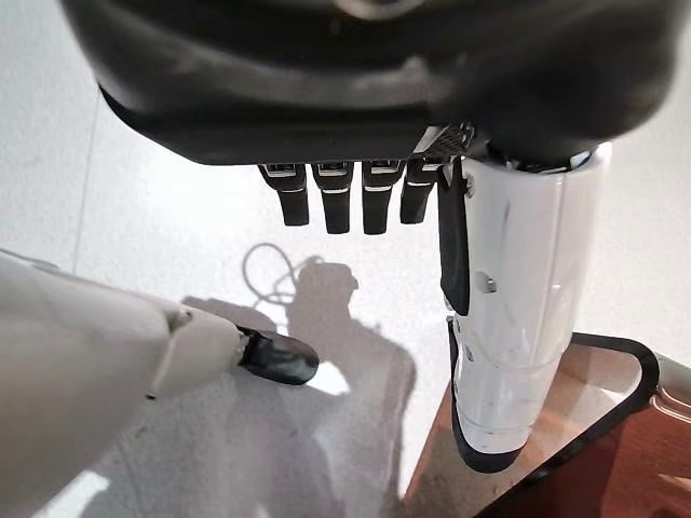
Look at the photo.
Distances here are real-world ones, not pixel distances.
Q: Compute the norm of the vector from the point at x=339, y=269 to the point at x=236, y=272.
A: about 5.8 in
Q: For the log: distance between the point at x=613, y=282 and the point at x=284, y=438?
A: about 23.6 in
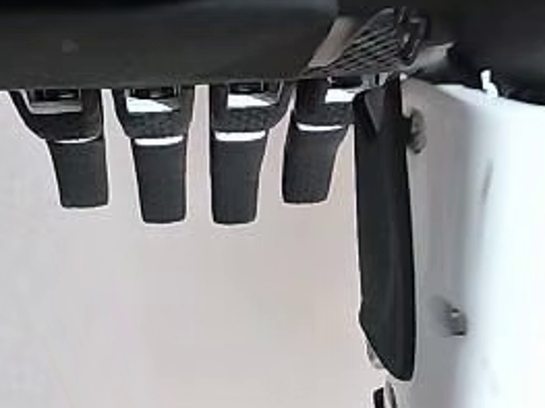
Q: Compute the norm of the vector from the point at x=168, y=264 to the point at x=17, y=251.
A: about 7.5 in
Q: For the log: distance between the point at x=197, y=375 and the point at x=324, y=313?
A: about 9.9 in
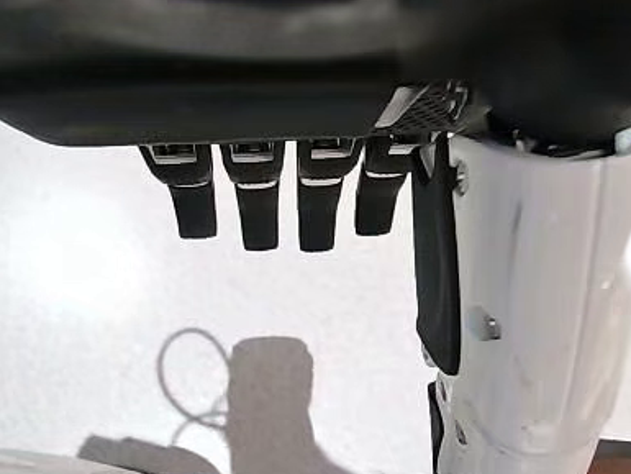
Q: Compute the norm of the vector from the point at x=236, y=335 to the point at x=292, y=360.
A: about 2.4 in
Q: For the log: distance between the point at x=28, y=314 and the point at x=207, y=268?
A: about 6.9 in
